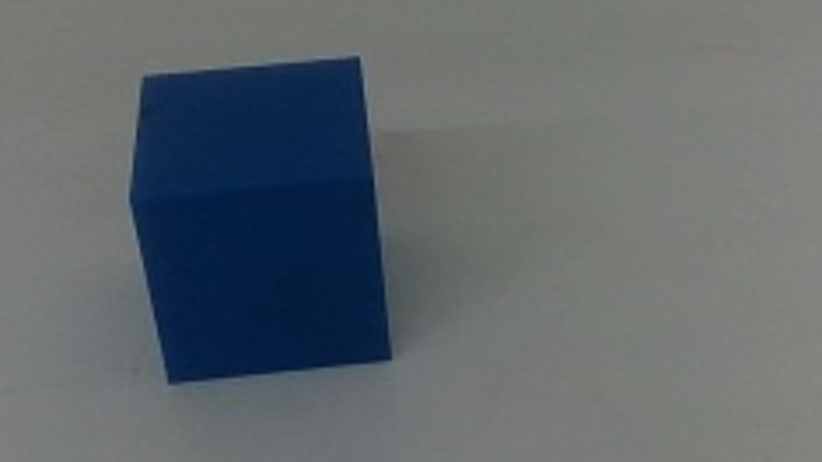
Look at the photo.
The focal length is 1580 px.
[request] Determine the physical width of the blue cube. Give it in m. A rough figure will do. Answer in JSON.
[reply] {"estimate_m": 0.05}
